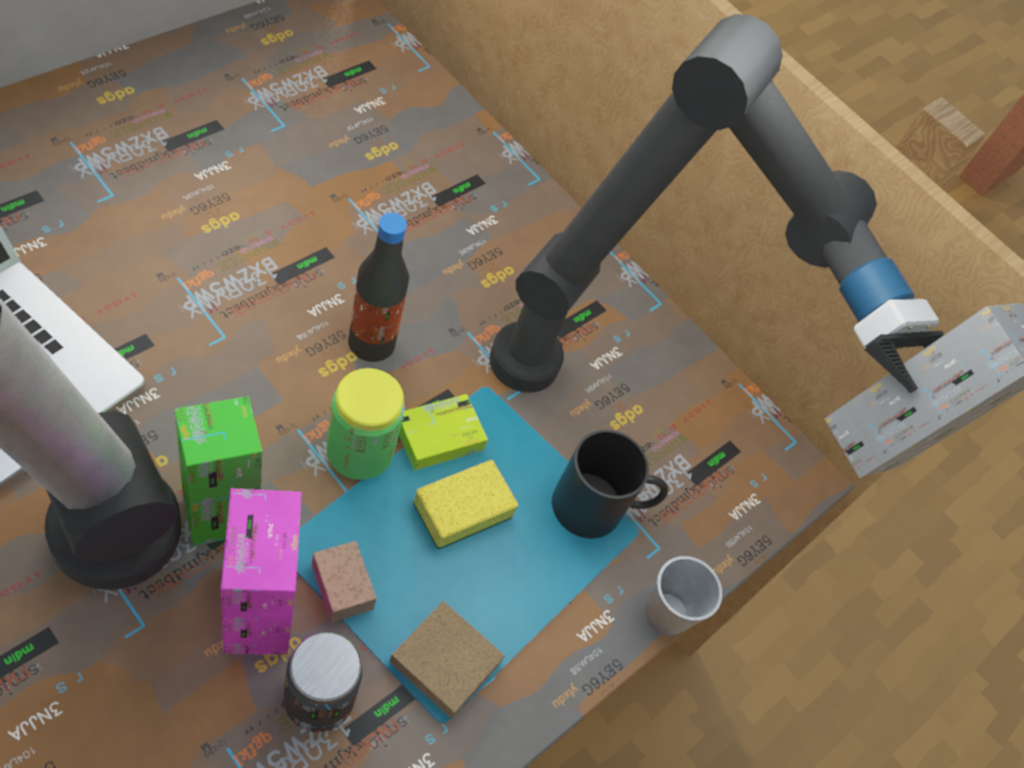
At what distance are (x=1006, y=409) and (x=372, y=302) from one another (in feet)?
6.036

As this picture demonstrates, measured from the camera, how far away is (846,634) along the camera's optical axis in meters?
2.135

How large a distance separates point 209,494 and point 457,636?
0.301 meters

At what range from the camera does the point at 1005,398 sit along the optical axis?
103.4cm

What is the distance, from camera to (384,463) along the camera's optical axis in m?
1.250

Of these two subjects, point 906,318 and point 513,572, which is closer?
point 906,318

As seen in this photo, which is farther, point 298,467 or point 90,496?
point 298,467

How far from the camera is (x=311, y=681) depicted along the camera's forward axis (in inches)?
40.47

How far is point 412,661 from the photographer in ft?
3.743

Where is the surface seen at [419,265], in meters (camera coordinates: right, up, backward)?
(-0.124, 0.158, -1.456)

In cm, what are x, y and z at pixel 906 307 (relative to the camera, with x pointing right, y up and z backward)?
(38.5, 7.5, -106.3)

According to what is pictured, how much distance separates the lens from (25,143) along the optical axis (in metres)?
1.428

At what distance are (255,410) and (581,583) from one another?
0.433 m

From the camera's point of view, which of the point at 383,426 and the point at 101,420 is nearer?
the point at 101,420

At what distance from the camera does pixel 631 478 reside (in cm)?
127.6

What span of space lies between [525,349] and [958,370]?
51.7 centimetres

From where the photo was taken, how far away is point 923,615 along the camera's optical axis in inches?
86.40
